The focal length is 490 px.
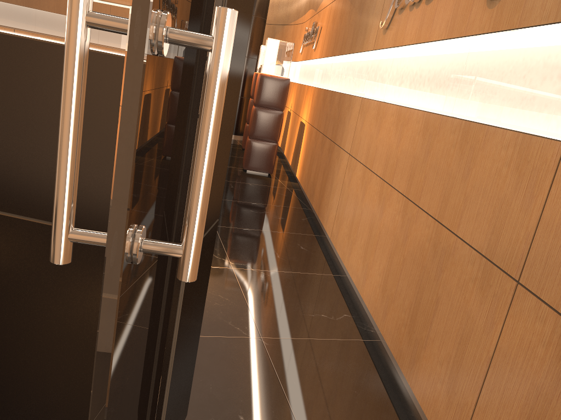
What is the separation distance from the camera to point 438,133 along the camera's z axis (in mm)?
2622

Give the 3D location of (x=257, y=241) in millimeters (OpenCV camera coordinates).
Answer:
(-215, 296, 4481)

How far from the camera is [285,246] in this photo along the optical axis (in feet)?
14.8

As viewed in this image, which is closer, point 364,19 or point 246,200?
point 364,19

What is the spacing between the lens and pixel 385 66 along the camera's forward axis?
378 centimetres

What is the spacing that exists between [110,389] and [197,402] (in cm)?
178

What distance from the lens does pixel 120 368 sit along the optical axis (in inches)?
24.5

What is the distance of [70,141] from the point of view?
53 centimetres

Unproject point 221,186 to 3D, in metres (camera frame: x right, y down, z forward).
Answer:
(-0.21, -0.08, 1.73)

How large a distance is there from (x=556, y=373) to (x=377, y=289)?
168 cm

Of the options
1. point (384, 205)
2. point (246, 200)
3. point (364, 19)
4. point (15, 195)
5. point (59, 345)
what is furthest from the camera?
point (246, 200)

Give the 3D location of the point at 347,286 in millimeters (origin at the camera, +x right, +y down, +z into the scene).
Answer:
(533, 611, 3857)

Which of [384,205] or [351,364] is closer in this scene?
[351,364]

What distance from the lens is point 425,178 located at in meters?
2.69

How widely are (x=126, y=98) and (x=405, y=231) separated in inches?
100

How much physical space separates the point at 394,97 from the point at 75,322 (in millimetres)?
2679

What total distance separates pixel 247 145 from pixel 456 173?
17.4ft

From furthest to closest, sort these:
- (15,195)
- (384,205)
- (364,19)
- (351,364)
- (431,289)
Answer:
(364,19) > (384,205) > (351,364) > (431,289) > (15,195)

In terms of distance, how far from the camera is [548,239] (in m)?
1.63

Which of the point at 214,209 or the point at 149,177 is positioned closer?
the point at 149,177

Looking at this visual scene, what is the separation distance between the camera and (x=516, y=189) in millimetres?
1847

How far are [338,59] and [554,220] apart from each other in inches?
173

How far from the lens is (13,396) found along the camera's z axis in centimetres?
162
